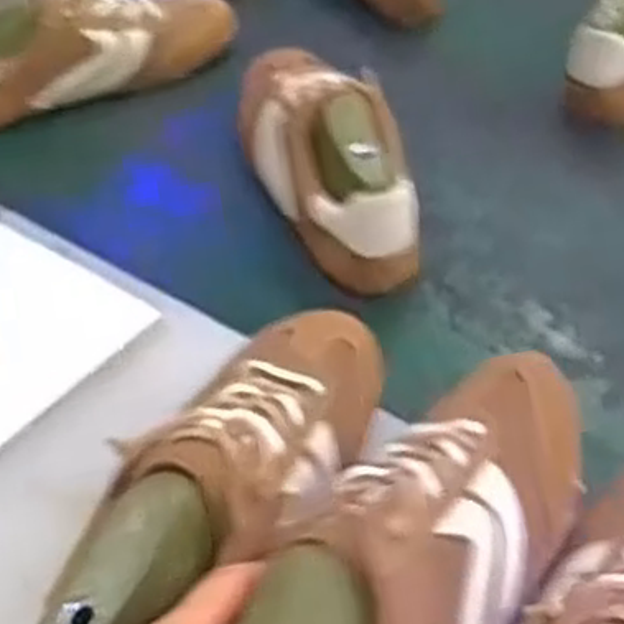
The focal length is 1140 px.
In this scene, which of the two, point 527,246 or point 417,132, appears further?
point 417,132

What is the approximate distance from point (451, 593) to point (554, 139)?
54.6cm

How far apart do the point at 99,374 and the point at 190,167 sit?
0.286 m

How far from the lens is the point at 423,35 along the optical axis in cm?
104.3

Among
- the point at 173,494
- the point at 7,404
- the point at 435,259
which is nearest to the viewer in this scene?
the point at 173,494

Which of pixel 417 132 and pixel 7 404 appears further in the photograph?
pixel 417 132

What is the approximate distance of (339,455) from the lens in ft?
1.814

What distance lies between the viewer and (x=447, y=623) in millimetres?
431

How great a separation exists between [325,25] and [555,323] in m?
0.456

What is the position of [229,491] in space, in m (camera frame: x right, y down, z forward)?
(-0.033, 0.073, 0.481)

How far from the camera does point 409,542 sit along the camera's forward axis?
426 millimetres

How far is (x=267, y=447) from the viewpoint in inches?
19.89

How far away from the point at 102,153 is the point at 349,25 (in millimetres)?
291

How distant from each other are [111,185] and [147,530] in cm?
46.5

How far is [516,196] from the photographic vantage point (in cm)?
84.8

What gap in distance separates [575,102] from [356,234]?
26.0 cm

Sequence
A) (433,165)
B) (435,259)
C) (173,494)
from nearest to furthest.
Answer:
(173,494), (435,259), (433,165)

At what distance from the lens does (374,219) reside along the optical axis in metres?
0.725

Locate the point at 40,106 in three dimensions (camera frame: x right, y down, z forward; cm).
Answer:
(-21.4, -16.3, 91.0)

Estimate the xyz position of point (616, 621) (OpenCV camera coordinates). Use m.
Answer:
(0.113, 0.114, 0.423)

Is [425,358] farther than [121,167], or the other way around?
[121,167]

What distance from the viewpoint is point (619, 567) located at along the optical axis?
0.468 meters

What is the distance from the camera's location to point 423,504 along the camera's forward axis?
1.440ft
